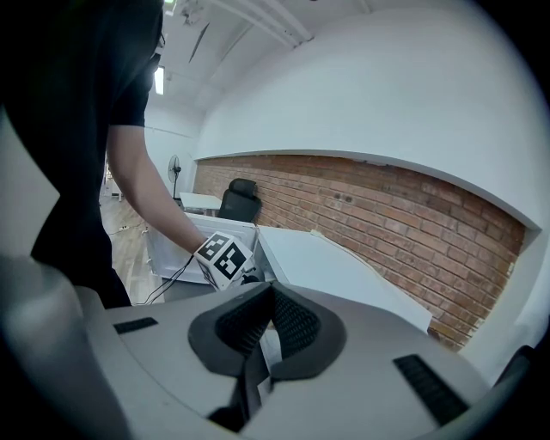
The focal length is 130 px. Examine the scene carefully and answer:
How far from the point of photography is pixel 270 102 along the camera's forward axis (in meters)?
1.016

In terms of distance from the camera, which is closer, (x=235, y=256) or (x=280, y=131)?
(x=235, y=256)

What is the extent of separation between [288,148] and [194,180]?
4492mm

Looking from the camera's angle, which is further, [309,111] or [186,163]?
[186,163]

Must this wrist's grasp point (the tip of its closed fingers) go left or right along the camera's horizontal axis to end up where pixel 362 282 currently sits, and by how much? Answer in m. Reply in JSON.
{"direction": "right", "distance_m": 0.189}

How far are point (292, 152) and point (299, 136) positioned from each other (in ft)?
0.424

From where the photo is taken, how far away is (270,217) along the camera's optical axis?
115.1cm

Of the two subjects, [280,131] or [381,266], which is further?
[280,131]

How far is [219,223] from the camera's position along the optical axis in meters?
0.364

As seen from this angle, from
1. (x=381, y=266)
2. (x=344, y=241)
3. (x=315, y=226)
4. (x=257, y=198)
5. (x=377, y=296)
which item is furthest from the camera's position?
(x=257, y=198)

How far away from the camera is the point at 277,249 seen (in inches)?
11.55

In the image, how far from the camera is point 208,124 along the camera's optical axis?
2850mm

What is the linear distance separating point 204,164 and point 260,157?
2.518 meters

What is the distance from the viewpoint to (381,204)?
541 millimetres

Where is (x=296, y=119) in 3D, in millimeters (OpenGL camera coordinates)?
(149, 692, -785)

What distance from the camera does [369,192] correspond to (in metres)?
0.588

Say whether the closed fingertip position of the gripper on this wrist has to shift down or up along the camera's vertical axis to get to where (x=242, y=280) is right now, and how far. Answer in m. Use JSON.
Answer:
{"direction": "down", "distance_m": 0.082}

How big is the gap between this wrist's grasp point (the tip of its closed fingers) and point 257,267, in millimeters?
192

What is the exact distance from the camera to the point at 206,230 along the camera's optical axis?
0.359 m

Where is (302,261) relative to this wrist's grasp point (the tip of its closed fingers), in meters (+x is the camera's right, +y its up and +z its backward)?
(0.063, -0.041, -0.159)

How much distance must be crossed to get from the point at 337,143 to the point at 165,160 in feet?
15.532

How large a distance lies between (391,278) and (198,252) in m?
0.797

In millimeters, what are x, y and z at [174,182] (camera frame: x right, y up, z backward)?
(-3054, 1061, -3284)

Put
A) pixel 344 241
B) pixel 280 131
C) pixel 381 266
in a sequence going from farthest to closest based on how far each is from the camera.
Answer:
pixel 280 131, pixel 344 241, pixel 381 266

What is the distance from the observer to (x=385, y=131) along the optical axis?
415 millimetres

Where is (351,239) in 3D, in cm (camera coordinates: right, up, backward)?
(41.5, -11.9, -64.5)

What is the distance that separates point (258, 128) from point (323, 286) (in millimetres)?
1380
